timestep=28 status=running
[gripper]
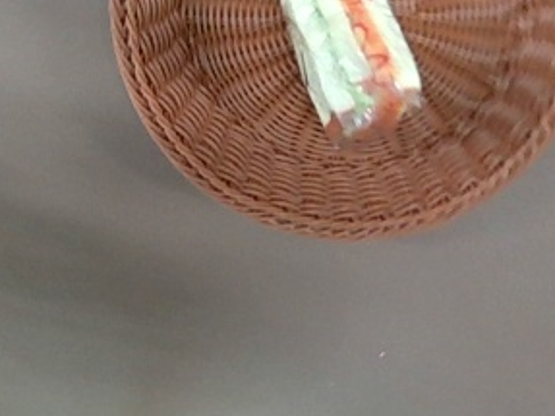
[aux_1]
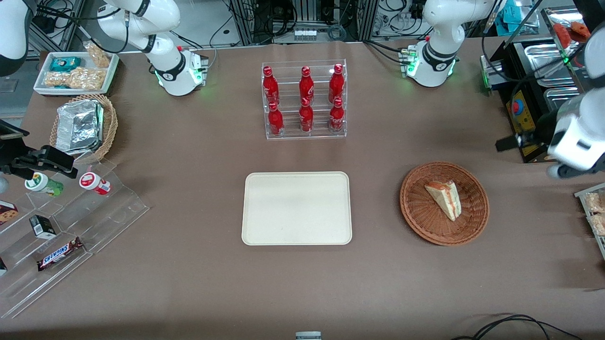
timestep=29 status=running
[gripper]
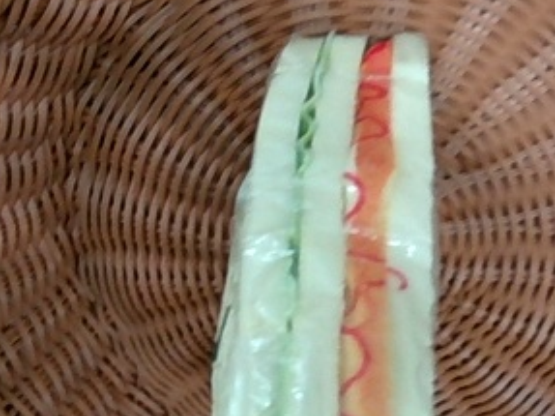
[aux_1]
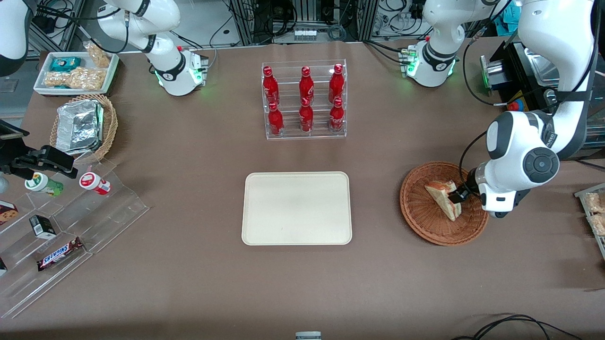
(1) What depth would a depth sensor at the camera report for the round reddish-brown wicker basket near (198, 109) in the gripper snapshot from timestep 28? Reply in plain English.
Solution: Somewhere near 50.0 cm.
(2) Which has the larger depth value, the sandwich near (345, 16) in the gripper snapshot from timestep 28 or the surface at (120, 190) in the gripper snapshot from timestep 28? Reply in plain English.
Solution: The surface at (120, 190) in the gripper snapshot from timestep 28 is further away.
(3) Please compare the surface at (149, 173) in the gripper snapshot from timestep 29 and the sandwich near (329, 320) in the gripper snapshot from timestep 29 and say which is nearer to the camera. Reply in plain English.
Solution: The sandwich near (329, 320) in the gripper snapshot from timestep 29 is nearer the lens.
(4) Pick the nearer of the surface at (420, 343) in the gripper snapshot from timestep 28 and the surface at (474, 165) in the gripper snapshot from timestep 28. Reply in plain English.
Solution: Pretty sure it's the surface at (474, 165) in the gripper snapshot from timestep 28.
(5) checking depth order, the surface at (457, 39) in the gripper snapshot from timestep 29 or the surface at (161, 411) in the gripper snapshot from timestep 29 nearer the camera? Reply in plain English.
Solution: The nearer one is the surface at (457, 39) in the gripper snapshot from timestep 29.
